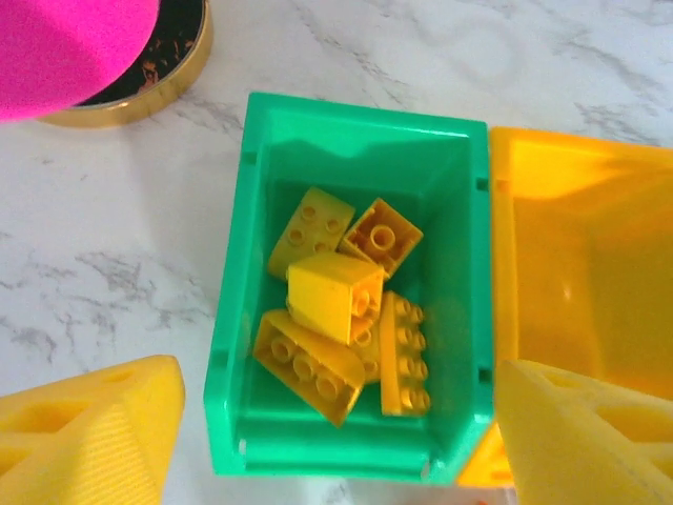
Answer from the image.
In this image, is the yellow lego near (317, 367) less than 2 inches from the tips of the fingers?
no
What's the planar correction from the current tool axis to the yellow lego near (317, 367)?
left 0.5 inches; down 3.3 inches
